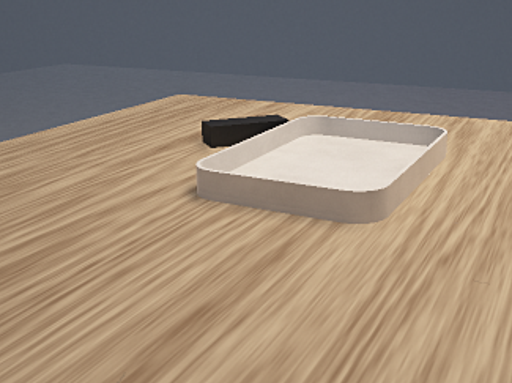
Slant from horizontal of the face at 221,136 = 90 deg
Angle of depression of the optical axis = 18 deg
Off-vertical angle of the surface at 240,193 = 0 deg
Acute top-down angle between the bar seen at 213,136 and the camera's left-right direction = 21 deg
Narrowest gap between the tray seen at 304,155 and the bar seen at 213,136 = 0.6cm
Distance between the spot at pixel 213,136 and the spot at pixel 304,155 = 8.9cm
